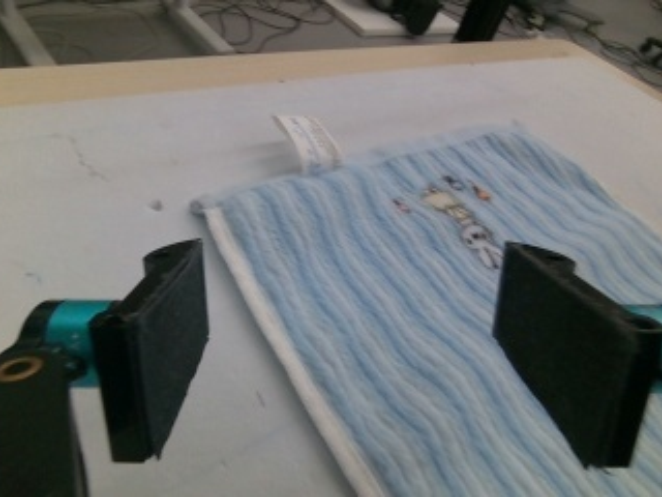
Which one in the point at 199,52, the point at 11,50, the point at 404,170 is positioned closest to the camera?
the point at 404,170

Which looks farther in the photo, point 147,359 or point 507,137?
point 507,137

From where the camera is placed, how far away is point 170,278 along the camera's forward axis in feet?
0.26

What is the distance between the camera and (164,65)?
0.935 feet

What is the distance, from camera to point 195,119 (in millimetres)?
250

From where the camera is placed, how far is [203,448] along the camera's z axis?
137mm

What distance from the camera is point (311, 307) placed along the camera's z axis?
18.3 cm

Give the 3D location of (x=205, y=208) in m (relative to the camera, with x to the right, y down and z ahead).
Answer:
(-0.058, -0.019, 0.205)

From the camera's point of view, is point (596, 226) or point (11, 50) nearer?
point (596, 226)

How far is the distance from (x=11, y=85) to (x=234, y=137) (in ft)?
0.40

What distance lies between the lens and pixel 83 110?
0.23 meters

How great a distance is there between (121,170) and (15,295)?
0.08m

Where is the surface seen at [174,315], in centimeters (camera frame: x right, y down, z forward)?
(-2.9, 1.2, 8.1)

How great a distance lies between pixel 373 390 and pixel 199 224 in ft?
0.34

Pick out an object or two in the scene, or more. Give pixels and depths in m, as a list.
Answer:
- blue striped towel (408,311): 0.196 m
- white label (311,141): 0.245 m
- white mat (25,218): 0.176 m

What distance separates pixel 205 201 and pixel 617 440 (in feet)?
0.59

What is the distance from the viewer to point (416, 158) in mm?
280

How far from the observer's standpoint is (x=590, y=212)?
29.0 centimetres
